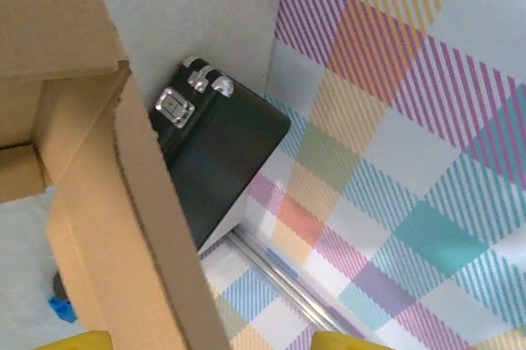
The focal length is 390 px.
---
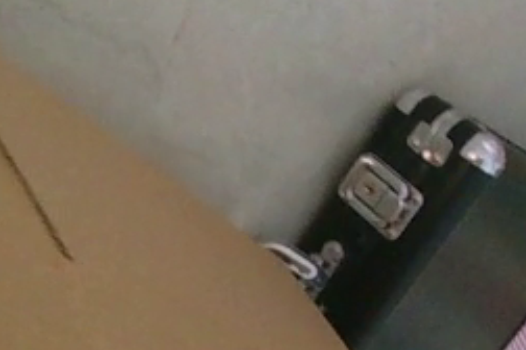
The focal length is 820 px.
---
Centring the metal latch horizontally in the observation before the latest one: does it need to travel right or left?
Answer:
Right
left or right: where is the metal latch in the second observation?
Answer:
Right
